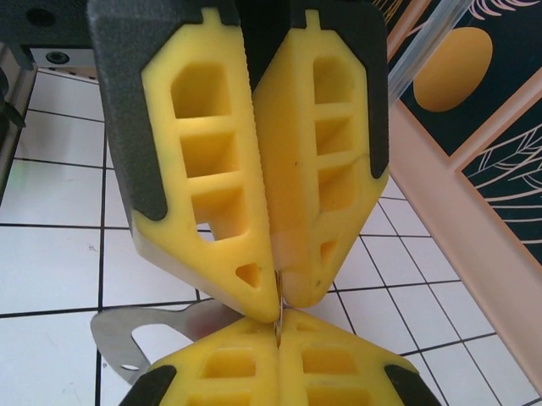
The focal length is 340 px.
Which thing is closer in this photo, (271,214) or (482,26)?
(271,214)

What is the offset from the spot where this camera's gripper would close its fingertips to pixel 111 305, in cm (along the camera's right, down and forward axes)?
(-16.2, 6.5, 24.0)

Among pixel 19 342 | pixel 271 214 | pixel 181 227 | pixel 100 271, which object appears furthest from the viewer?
pixel 100 271

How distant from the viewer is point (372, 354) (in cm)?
6.6

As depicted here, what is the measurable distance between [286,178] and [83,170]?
43.0 cm

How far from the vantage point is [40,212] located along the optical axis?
36.5 cm

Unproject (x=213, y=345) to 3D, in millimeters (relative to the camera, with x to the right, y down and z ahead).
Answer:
(-12, 30, 71)

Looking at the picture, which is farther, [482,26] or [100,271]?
[482,26]

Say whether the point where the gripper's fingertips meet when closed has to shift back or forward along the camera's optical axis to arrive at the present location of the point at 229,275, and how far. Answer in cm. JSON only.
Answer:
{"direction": "back", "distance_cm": 2.5}

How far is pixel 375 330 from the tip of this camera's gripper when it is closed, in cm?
41.1

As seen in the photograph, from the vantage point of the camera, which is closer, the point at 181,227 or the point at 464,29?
the point at 181,227

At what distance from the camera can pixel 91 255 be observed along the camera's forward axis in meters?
0.358

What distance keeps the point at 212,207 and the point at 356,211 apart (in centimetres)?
3.4

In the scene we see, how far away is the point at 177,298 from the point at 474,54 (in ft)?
2.363

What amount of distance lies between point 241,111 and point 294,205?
0.024 meters

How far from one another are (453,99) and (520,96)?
12.9 centimetres

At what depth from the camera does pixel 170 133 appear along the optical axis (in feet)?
0.197

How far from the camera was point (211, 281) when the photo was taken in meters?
0.067

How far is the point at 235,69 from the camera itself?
0.064 meters

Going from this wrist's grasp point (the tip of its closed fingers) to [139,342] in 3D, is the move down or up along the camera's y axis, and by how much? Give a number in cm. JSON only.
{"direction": "down", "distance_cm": 9.8}

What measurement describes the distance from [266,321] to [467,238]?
694 millimetres

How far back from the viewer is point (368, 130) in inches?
3.11

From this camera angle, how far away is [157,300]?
357mm

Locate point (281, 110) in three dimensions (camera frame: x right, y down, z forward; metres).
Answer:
(0.002, -0.021, 0.075)

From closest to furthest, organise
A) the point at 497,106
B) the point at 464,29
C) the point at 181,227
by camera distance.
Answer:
1. the point at 181,227
2. the point at 497,106
3. the point at 464,29

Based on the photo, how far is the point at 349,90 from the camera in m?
0.077

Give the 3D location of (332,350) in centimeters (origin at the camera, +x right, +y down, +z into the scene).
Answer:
(1.3, 3.0, 7.0)
